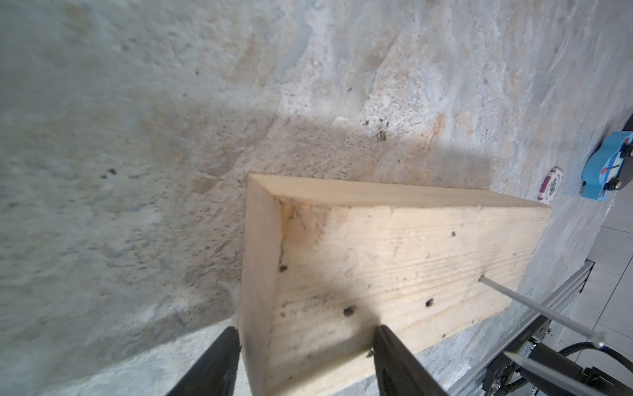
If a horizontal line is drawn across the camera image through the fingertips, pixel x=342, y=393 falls below it.
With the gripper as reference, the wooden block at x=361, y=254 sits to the right.
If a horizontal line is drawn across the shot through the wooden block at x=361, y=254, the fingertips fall below it.
